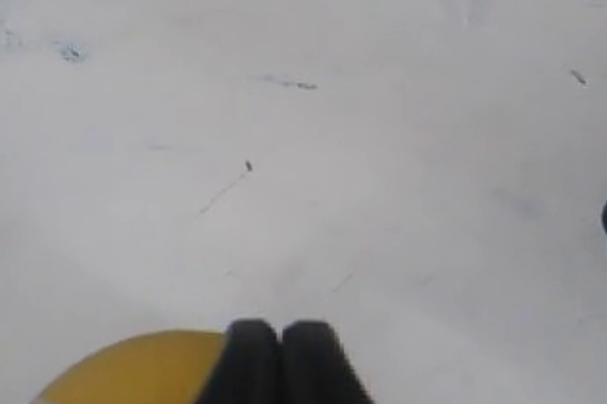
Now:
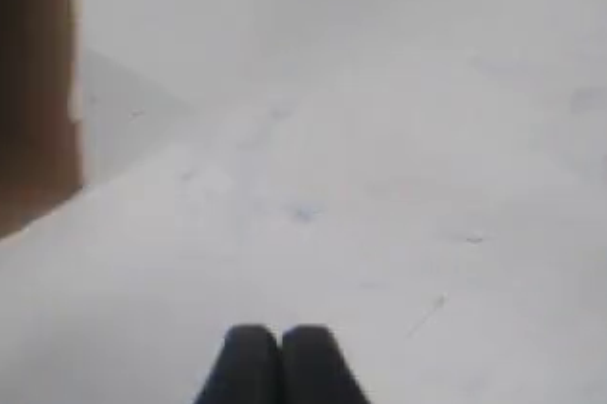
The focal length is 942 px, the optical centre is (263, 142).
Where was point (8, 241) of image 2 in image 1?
out of view
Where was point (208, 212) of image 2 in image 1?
out of view
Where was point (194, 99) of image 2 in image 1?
out of view
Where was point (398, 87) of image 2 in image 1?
out of view
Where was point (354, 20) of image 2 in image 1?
out of view
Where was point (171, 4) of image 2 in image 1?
out of view
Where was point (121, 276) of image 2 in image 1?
out of view
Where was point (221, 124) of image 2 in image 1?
out of view
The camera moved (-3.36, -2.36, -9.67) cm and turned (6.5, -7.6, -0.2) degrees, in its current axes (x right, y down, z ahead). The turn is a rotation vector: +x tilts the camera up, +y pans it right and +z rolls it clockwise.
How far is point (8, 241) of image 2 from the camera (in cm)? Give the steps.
In image 1: out of view, so can't triangulate
Depth ~ 34.4 cm
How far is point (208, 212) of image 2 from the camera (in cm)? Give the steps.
In image 1: out of view, so can't triangulate
Depth ~ 36.9 cm
